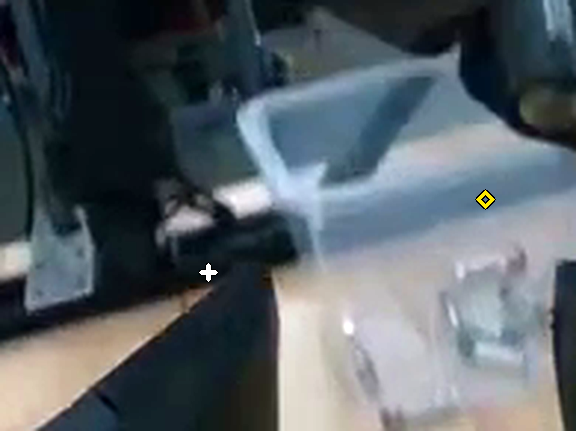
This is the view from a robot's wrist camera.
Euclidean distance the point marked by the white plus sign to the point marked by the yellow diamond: 29 centimeters.
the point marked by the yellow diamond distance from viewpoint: 47 centimeters.
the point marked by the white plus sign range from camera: 71 centimeters.
